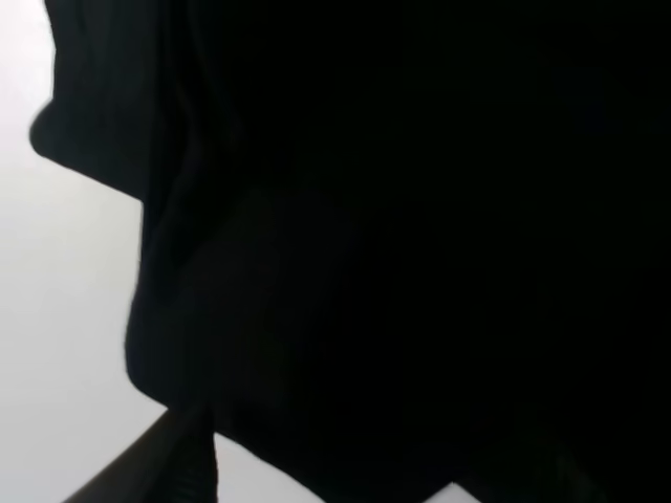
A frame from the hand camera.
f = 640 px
Q1. Now find how far the surface at [70, 407] is from the surface at [105, 383]. Use a full sentence.
A1. A string stretched from the surface at [105, 383] to the surface at [70, 407] would measure 1.4 inches.

Q2. Report the depth value at the surface at [105, 383]. Use a full sentence.
A2. The range from the camera to the surface at [105, 383] is 11.7 inches.

Q3. Quick check: how far is the surface at [71, 479] from the surface at [56, 413]? Use a full sentence.
A3. The actual distance between the surface at [71, 479] and the surface at [56, 413] is close to 1.5 inches.

Q4. What distance separates the surface at [73, 276] from the camera? Use a full sentence.
A4. The surface at [73, 276] appears at a camera distance of 11.5 inches.

Q5. Does the surface at [6, 320] lie beyond 30 inches of the camera?
A5. No

